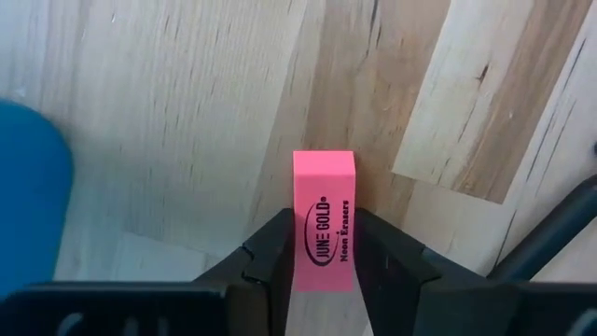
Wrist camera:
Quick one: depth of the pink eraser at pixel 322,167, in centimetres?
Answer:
9.4 centimetres
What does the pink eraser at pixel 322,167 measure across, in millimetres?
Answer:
19 millimetres
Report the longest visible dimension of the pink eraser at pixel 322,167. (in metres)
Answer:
0.048 metres
